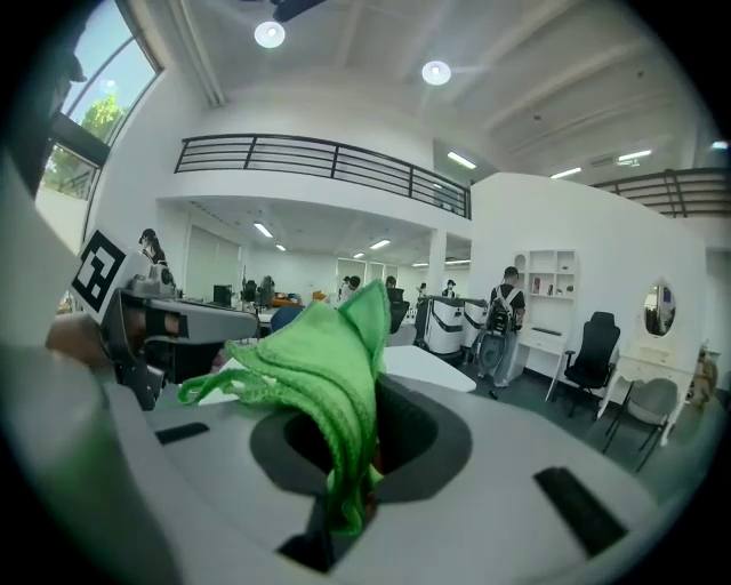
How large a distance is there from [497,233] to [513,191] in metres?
0.77

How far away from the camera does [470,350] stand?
2356mm

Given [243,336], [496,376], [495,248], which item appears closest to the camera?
[243,336]

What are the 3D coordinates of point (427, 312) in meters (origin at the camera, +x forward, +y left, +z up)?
(2.439, -0.919, -0.322)

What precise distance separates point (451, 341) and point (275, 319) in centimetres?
230.3

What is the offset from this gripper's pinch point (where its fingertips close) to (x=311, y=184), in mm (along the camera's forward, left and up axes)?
(2139, 789, 1619)

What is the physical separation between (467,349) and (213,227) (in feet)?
20.57

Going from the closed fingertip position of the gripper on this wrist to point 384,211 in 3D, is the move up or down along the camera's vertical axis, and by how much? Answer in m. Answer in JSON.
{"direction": "up", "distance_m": 1.305}

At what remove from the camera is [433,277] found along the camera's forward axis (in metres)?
2.96

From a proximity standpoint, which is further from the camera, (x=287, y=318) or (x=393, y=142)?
(x=393, y=142)

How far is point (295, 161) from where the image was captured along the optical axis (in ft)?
7.42

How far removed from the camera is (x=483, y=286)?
2.66m

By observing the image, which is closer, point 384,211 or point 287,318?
point 287,318

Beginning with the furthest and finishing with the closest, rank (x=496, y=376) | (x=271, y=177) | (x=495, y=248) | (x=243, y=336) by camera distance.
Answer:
1. (x=495, y=248)
2. (x=271, y=177)
3. (x=496, y=376)
4. (x=243, y=336)

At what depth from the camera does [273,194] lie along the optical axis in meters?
2.12

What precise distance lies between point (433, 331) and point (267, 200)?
3093 mm

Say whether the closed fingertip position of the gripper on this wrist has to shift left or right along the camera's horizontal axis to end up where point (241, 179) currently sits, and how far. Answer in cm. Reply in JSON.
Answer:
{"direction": "left", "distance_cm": 181.7}

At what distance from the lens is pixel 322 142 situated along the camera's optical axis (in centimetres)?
227.4

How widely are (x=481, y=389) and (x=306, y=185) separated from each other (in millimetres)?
3559

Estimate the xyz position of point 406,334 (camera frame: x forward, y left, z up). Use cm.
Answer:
(156.4, -38.2, -40.9)

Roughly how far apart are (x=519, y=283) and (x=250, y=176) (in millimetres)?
4213

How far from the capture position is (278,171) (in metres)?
2.09

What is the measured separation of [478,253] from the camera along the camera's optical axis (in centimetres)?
284.5

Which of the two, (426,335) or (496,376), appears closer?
(496,376)

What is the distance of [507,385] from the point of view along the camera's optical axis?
1.62 meters

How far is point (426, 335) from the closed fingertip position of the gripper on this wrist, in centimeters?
255.0

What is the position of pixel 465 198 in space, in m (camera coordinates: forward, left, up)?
(3.176, -2.178, 2.012)
